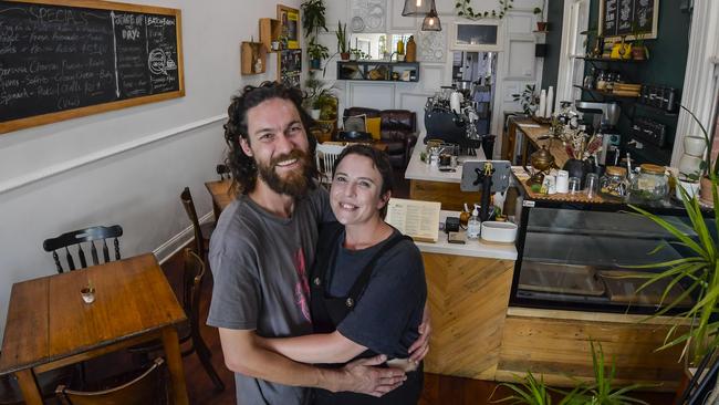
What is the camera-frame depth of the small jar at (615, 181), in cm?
257.6
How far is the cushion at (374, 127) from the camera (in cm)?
816.4
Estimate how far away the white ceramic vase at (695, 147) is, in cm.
266.4
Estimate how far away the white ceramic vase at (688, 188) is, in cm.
246.7
